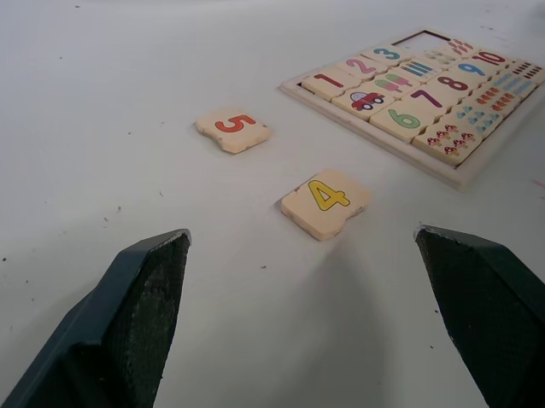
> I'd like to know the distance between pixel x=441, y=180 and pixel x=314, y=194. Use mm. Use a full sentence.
Measured in 3D, the distance from pixel x=441, y=180 to pixel x=314, y=194 is 69 mm.
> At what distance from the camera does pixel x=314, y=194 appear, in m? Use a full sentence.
Relative to the camera, pixel x=314, y=194 sits at a depth of 0.151 m.
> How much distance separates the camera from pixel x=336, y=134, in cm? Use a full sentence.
The depth of pixel x=336, y=134 is 19.0 cm.
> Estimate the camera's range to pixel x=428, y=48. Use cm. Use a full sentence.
From where the picture was taken, pixel x=428, y=48 is about 29.2 cm away.
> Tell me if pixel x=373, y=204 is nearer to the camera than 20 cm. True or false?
True.
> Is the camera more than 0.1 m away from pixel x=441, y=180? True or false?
True.
